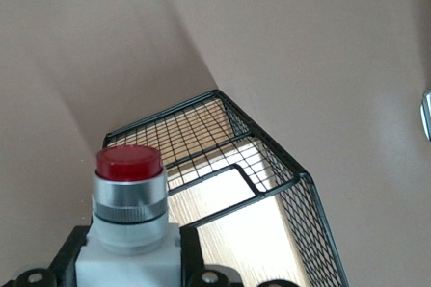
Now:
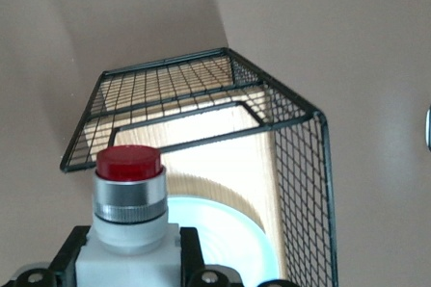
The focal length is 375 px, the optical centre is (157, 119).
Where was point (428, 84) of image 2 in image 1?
[415, 81]
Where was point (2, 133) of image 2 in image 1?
[24, 207]
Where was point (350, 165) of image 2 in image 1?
[357, 171]
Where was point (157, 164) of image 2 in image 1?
on the gripper
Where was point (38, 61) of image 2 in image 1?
[44, 136]
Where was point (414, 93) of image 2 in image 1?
[403, 93]
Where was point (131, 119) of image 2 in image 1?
hidden
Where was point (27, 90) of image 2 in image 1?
[39, 164]
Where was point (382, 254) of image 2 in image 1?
[408, 248]
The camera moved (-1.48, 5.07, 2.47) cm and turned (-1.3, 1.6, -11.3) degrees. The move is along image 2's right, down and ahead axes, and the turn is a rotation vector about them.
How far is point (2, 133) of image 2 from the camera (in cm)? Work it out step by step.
Same point in image 1: (24, 207)
Lens distortion: small
Corrected for the turn = (24, 207) rotated by (1.3, -1.6, 11.3) degrees = (-1, 170)
Shift in y = 170 - 133 = 37 px
Pixels from centre = 170 - 119 = 51 px
Depth = (focal length * move down - pixels from centre * move ahead) / shift = (375 * 5.07 - 51 * 2.47) / 37 = (1901.25 - 125.97) / 37 = 1775.28 / 37 = 48.0 cm
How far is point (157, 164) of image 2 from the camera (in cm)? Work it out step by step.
Same point in image 1: it moves with the camera, so can't triangulate
Estimated depth ~ 13.3 cm
